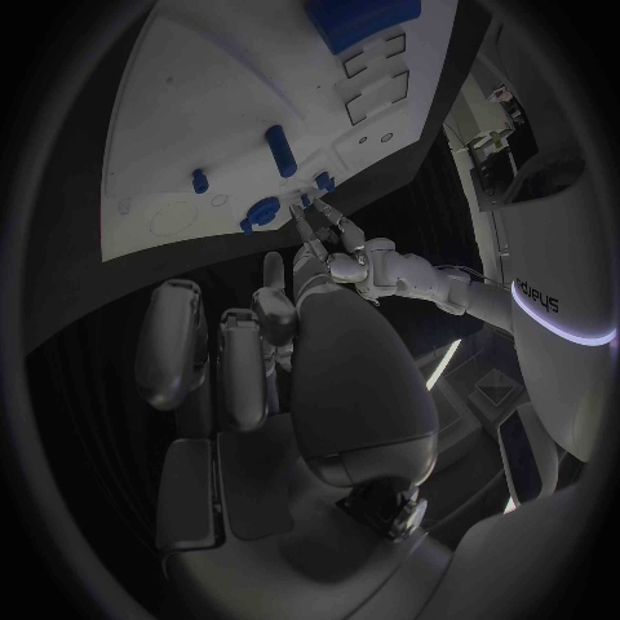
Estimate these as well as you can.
**Question:** Which one is more in the foreground, the point at 234,235 or the point at 441,185? Answer in a sentence.
**Answer:** For the point at 234,235 versus the point at 441,185, closer to the camera is the point at 234,235.

**Question:** Does the camera see the point at 423,150 at a greater distance than the point at 441,196?
**Answer:** No.

**Question:** Which is nearer to the camera, would you say: the point at 176,242 or the point at 315,144? Answer in a sentence.
**Answer:** Measured from the camera, the closer of the point at 176,242 and the point at 315,144 is the point at 315,144.

**Question:** what is distance of the point at 299,195 to the camera
A rough figure will do. Answer in a sentence.
**Answer:** Seen from the camera, the point at 299,195 lies at a depth of 299mm.

**Question:** For the log: distance between the point at 234,235 and the point at 441,185? A rough figure will do. Answer in a sentence.
**Answer:** The real-world distance between the point at 234,235 and the point at 441,185 is approximately 1590mm.

